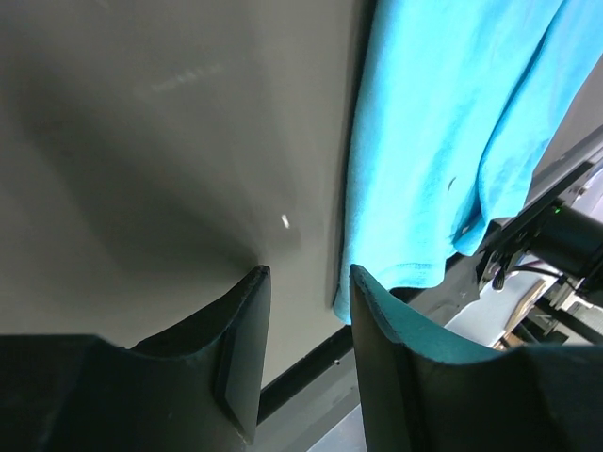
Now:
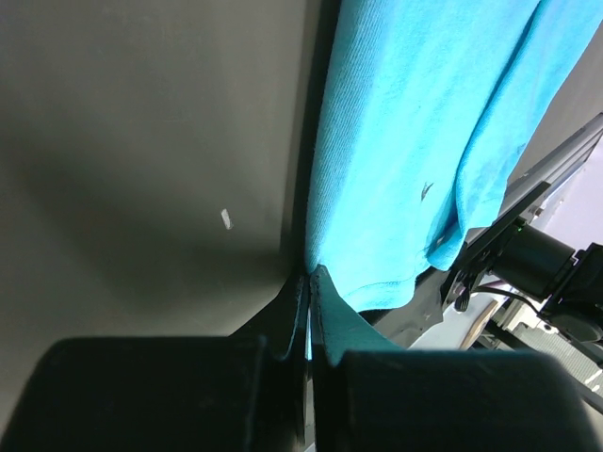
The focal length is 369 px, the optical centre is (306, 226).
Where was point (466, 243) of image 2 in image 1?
[500, 226]
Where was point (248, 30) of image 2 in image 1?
[299, 102]
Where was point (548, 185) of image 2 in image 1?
[591, 165]
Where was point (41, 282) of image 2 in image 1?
[175, 272]
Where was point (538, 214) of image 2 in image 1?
[581, 193]
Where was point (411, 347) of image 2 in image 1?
[448, 323]
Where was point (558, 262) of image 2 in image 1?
[595, 242]
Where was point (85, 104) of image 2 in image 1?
[204, 166]
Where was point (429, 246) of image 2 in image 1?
[454, 233]
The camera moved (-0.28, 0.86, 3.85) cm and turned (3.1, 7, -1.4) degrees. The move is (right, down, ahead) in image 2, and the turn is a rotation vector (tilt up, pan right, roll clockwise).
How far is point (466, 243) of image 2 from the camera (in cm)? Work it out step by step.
Match in image 1: (500, 226)
Lens distortion: small
Corrected for the turn = (500, 226) rotated by (-3.1, -7, 1.4) degrees = (446, 249)
Disparity in x = 446 - 466 = -20 px
Pixels from centre = 446 - 306 = 140 px
Depth = (focal length * move right - pixels from centre * move ahead) / disparity = (369 * (-0.28) - 140 * 3.85) / (-20) = (-103.32 - 539) / (-20) = -642.32 / (-20) = 32.1 cm
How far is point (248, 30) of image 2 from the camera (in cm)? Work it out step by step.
Match in image 1: (299, 102)
Lens distortion: small
Corrected for the turn = (299, 102) rotated by (-3.1, -7, 1.4) degrees = (257, 122)
Disparity in y = 122 - 30 = 92 px
Pixels from centre = 122 - 226 = -104 px
Depth = (focal length * move down - pixels from centre * move ahead) / disparity = (369 * 0.86 - (-104) * 3.85) / 92 = (317.34 - (-400.4)) / 92 = 717.74 / 92 = 7.8 cm
